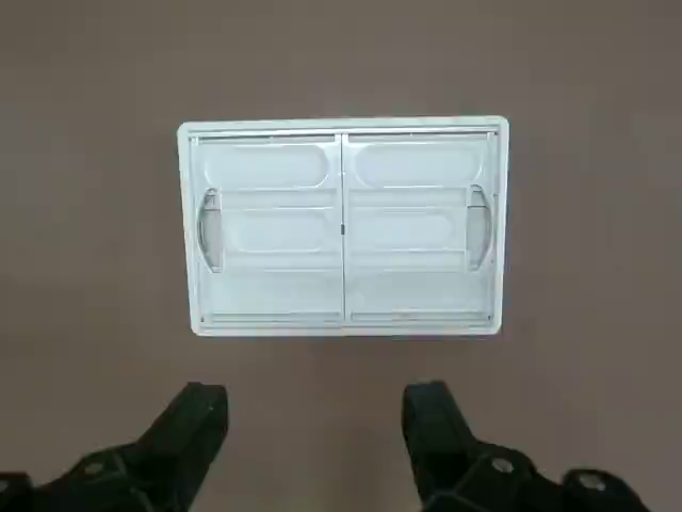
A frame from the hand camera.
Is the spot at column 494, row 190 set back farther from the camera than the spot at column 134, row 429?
No
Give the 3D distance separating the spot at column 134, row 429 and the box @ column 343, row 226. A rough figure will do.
0.45 m
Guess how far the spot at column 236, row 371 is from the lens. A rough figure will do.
0.61 m
